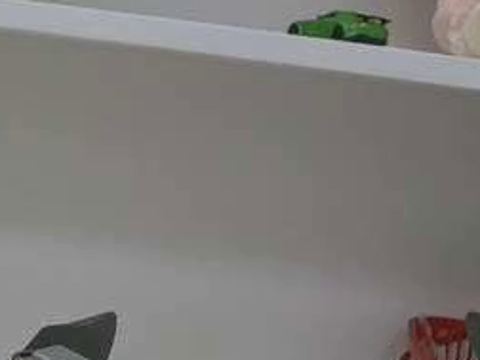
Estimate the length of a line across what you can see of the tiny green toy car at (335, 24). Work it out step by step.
Physical size ≈ 6.0 cm
Edge pixels: (304, 21), (388, 31)
Apparent size = √((388 − 304)² + (31 − 21)²) = 85 px
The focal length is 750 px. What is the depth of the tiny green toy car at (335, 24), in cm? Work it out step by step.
Depth = focal length × physical size ÷ apparent size = 750 × 6.0 ÷ 85 = 52.9 cm
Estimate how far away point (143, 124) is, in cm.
70.7
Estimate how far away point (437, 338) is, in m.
0.707
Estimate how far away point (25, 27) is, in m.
0.460
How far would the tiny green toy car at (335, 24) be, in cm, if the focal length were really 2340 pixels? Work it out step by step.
Depth = focal length × physical size ÷ apparent size = 2340 × 6.0 ÷ 85 = 165.2 cm
